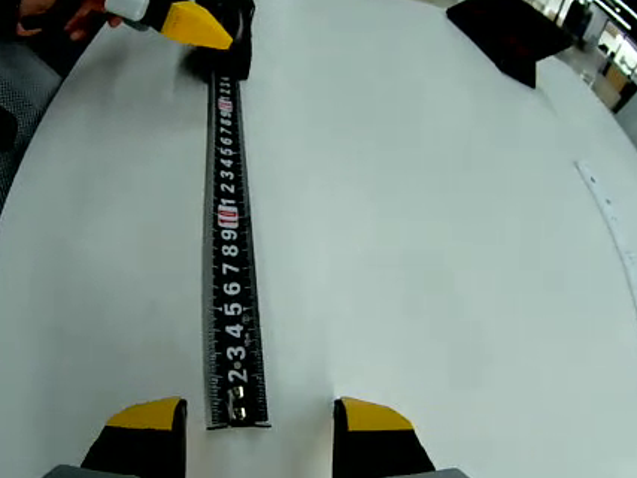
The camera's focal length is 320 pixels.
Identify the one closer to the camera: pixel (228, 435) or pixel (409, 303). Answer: pixel (228, 435)
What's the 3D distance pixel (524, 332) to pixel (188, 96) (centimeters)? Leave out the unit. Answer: 28.2
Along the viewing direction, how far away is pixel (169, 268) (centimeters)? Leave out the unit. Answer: 14.6
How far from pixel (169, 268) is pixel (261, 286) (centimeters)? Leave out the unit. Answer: 4.8
